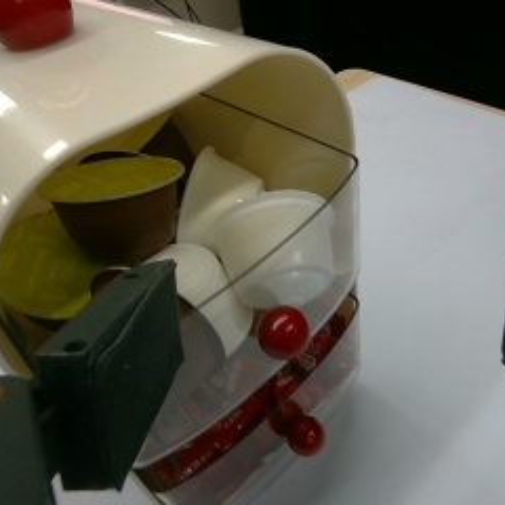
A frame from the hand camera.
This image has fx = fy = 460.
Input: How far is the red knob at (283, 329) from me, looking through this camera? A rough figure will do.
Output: It's about 14 centimetres away.
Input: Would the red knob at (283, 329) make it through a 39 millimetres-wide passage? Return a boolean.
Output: true
